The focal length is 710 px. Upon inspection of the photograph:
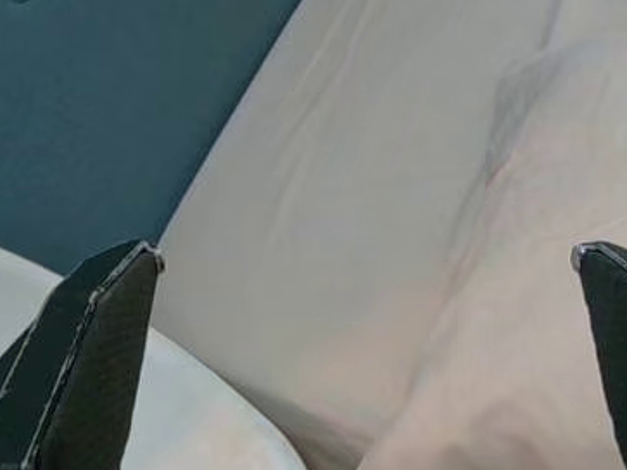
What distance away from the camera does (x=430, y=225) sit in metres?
0.634

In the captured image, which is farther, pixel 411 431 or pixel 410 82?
pixel 410 82

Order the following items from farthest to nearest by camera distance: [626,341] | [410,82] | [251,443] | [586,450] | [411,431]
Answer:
1. [410,82]
2. [251,443]
3. [411,431]
4. [586,450]
5. [626,341]

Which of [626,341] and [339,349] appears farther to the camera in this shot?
[339,349]

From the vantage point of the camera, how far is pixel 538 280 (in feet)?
1.261

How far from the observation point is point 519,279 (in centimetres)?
39.5

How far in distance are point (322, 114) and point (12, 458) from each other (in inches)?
29.78

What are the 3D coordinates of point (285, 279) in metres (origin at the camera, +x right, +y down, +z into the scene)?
(-0.027, 0.042, 0.689)

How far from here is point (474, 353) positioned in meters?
0.389

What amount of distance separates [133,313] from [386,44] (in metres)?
0.765

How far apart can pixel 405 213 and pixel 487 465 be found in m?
0.311

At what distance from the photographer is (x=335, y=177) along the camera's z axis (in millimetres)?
743

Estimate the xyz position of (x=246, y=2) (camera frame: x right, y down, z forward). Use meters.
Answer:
(-0.086, -0.295, 0.874)

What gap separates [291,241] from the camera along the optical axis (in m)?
0.720

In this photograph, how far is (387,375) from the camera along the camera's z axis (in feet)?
1.841

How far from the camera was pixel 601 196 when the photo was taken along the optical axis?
0.393 m

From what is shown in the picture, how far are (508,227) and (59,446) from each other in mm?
385

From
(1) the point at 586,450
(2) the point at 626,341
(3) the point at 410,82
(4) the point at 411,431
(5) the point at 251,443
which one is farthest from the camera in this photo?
(3) the point at 410,82

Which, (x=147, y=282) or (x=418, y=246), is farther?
(x=418, y=246)

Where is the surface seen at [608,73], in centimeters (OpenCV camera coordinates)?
(20.2, -11.0, 47.0)

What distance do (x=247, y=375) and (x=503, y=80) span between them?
0.371 meters

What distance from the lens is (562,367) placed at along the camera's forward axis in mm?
352

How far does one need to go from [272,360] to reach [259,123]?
329 millimetres
